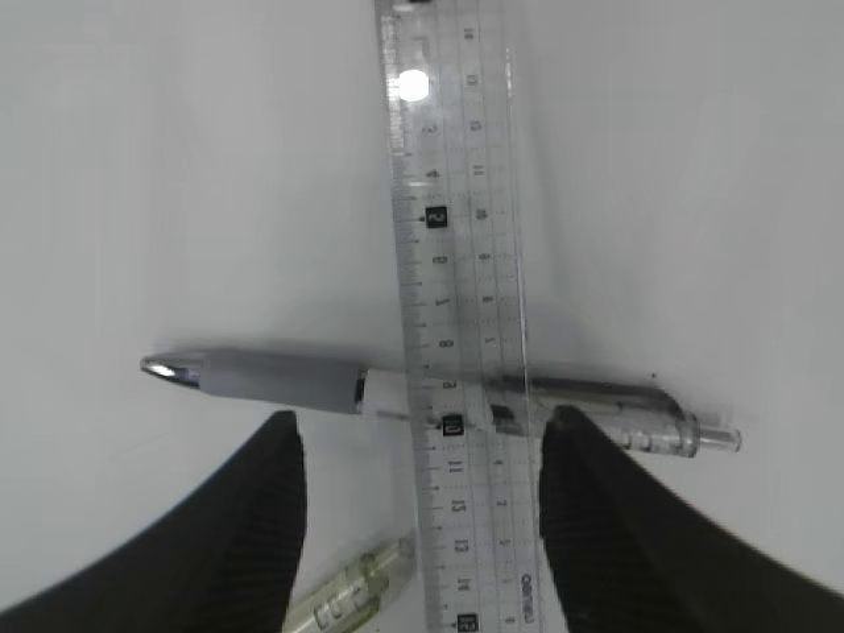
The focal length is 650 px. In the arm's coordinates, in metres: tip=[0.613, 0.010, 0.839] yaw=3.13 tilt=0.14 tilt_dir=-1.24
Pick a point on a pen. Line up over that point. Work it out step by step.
Pen: pixel (394, 392)
Where the gripper would land: (422, 350)
Offset right in the picture ~ -0.007 m
Offset up in the picture ~ -0.010 m
Picture right, in the arm's axes = (cos(yaw), sin(yaw)) = (cos(3.13), sin(3.13)) = (-1.000, 0.012)
Picture up, in the arm's axes = (-sin(yaw), cos(yaw)) = (-0.012, -1.000)
Move = offset right * picture right + offset up * picture up = -0.007 * (-1.000, 0.012) + (-0.010) * (-0.012, -1.000) = (0.007, 0.010) m
Target = tip + move = (0.613, 0.010) + (0.007, 0.010) = (0.620, 0.020) m
Distance to move = sqrt(0.007**2 + 0.010**2) = 0.012 m
Lined up before moving (within 0.02 m)? 0.012 < 0.02, so yes
